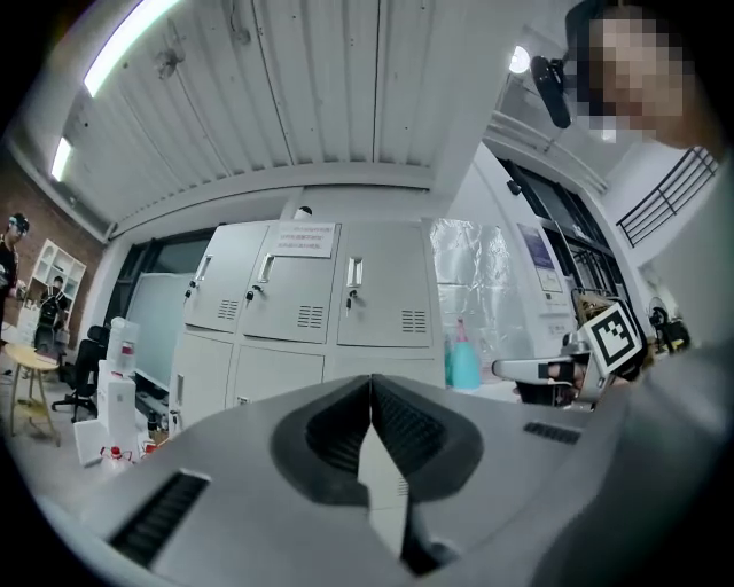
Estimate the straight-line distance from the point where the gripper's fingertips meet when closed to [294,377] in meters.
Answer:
0.398

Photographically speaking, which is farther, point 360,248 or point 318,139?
point 318,139

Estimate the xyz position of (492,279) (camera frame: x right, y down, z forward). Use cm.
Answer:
(50.9, -5.6, 61.7)

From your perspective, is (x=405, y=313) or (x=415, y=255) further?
(x=415, y=255)

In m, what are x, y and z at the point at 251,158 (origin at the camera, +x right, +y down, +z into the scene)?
(-1.083, -1.250, 1.181)

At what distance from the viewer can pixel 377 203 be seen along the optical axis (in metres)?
1.297

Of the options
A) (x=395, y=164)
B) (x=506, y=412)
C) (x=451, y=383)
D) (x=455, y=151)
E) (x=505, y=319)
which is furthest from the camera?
(x=395, y=164)

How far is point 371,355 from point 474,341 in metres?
0.364

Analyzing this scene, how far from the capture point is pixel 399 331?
0.460 m

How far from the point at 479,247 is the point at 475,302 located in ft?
0.900

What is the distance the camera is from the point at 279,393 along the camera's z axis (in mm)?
389

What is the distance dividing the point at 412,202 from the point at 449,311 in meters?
1.106

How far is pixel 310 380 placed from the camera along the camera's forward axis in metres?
0.406

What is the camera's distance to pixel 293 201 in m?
1.287

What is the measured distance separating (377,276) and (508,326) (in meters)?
0.533

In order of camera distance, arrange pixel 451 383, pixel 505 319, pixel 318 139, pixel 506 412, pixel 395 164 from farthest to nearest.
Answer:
pixel 395 164 → pixel 318 139 → pixel 505 319 → pixel 451 383 → pixel 506 412

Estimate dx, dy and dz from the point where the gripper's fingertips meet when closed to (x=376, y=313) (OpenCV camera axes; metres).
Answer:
(0.016, 0.005, 0.368)

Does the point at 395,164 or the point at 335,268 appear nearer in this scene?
the point at 335,268

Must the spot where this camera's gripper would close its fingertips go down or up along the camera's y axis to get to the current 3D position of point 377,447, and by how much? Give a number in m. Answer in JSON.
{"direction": "down", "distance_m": 0.329}

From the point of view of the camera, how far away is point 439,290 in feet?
1.951

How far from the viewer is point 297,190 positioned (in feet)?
4.390

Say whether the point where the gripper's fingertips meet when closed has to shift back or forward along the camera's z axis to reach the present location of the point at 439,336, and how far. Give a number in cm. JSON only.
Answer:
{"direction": "forward", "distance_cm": 34.7}

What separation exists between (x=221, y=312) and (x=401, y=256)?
622 millimetres

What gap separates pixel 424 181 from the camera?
1.273m

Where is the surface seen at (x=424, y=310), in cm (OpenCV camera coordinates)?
(16.4, 5.1, 48.6)

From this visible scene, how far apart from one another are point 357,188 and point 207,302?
138.4 cm

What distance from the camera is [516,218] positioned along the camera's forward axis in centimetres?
129.0
